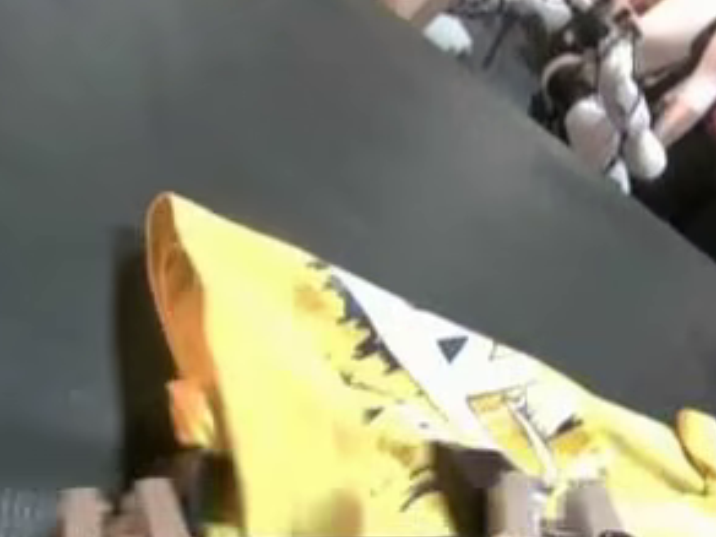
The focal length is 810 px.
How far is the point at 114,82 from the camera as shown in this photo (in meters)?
0.308

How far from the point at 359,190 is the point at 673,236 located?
1.891ft

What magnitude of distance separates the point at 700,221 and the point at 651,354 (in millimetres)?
2927

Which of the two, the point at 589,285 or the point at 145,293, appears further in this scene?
the point at 589,285

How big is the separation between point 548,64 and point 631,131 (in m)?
0.481

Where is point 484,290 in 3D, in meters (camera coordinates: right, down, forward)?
(0.068, 0.012, 0.450)

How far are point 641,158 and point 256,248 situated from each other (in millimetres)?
1955

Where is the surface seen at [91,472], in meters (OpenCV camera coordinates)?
(-0.069, 0.053, 0.203)

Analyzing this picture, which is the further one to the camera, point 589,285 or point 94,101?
point 589,285

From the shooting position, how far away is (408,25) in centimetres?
62.8

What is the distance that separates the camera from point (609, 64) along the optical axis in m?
1.834

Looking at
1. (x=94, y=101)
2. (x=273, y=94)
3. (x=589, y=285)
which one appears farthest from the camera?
(x=589, y=285)

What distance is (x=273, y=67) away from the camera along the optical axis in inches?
16.38

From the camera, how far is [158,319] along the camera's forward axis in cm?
25.2

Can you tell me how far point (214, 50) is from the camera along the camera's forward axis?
382mm

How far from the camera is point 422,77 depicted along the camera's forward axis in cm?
58.2

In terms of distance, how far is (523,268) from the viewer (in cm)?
51.0
